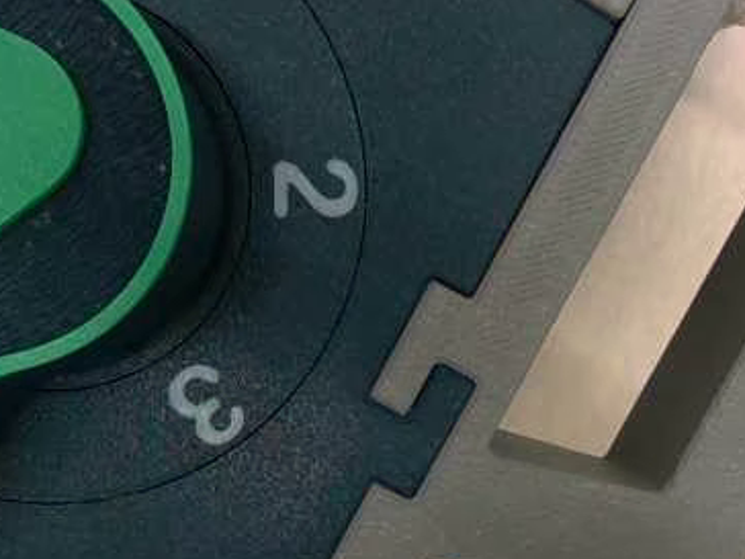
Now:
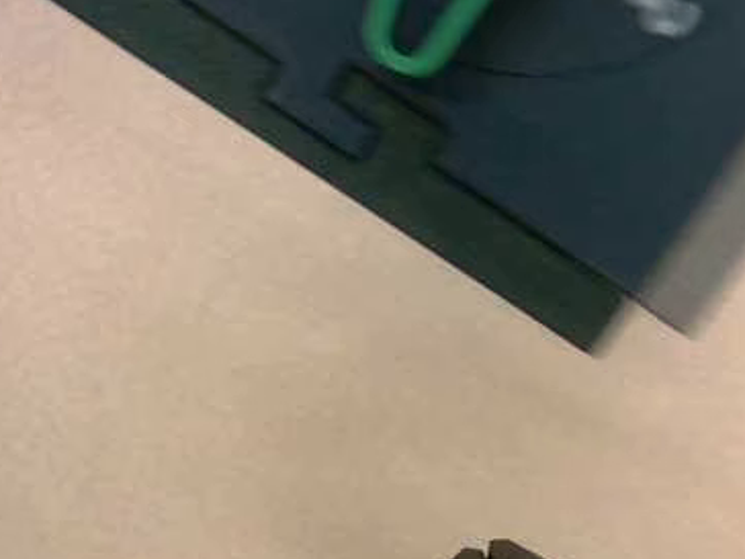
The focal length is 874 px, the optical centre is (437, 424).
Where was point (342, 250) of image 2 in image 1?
hidden
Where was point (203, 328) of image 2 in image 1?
out of view
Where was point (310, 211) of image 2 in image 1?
hidden
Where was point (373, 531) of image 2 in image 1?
out of view
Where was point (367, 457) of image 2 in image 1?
out of view
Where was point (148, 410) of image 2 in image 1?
out of view
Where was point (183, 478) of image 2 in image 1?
out of view
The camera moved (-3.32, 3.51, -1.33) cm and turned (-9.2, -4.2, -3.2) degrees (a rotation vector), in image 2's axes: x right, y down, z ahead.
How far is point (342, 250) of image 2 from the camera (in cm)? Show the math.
Match in image 1: hidden, so can't triangulate
Depth ≈ 21.7 cm
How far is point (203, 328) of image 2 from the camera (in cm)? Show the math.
Match in image 1: out of view, so can't triangulate
Depth ≈ 22.3 cm
